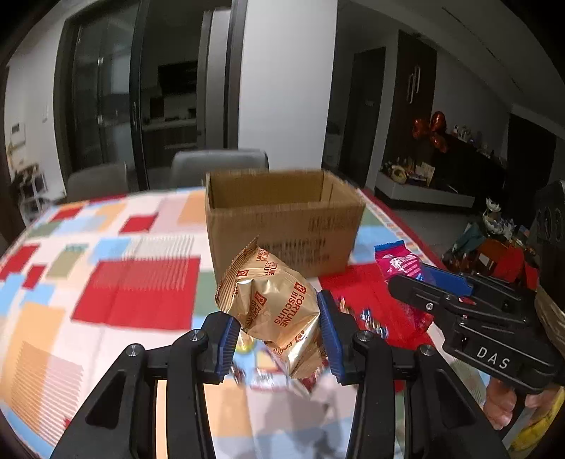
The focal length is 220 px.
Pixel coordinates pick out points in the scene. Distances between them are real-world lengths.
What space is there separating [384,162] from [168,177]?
2.887 metres

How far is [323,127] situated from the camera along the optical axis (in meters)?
1.331

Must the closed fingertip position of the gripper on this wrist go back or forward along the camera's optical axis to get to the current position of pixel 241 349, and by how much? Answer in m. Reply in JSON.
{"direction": "forward", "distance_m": 0.122}

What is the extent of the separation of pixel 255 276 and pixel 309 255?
0.242m

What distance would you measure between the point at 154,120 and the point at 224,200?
12.483ft

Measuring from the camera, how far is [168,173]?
2.846m

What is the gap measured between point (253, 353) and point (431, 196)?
290.2 centimetres

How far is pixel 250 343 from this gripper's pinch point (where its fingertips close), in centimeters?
16.8

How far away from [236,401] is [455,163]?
355.6 centimetres

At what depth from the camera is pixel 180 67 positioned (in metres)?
2.266

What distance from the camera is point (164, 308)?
29.9cm

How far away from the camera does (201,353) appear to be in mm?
68

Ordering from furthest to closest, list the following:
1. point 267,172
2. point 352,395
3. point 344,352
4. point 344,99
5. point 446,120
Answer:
point 344,99
point 446,120
point 267,172
point 352,395
point 344,352

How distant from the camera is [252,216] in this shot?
0.267 m

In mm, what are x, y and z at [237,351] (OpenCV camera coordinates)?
(-55, 146, 255)

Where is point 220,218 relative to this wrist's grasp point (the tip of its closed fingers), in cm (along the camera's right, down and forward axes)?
(-7.2, -6.1, 12.6)

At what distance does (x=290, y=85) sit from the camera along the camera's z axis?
1124 millimetres

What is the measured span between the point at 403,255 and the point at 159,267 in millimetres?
399

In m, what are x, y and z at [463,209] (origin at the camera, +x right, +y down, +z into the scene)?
(3.052, -0.514, 2.631)

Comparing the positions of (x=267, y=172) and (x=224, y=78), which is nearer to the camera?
(x=267, y=172)

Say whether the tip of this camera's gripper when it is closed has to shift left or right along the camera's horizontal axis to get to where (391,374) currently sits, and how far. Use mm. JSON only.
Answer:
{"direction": "right", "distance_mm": 37}

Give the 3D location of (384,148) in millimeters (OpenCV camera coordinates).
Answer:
(1263, -1114, 2246)

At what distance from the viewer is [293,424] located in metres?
0.181

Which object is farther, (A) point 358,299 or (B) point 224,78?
(B) point 224,78

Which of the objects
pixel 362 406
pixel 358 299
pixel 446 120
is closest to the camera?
pixel 362 406

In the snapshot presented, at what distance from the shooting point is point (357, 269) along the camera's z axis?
1.344 ft

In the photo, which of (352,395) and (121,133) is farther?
(121,133)
